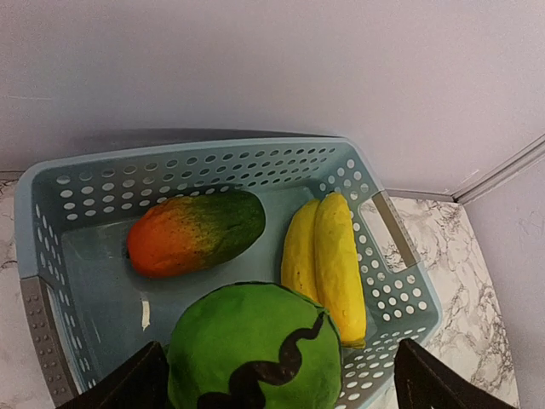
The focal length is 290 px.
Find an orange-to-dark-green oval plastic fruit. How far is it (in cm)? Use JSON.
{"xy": [195, 234], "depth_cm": 19.1}
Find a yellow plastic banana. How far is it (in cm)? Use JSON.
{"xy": [329, 260], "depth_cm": 22.6}
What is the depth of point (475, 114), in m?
0.312
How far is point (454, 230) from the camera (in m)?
0.515
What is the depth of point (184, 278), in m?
0.222
